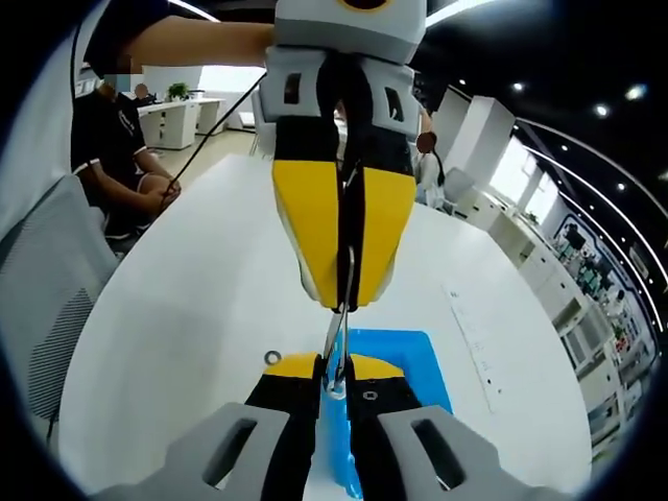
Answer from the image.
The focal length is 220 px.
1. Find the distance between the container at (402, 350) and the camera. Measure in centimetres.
25.0
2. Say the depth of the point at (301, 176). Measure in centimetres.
7.0
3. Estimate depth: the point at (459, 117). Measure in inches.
131.0
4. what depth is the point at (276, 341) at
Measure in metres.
0.229
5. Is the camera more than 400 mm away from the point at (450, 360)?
nope
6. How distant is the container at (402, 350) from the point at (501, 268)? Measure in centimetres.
64.5
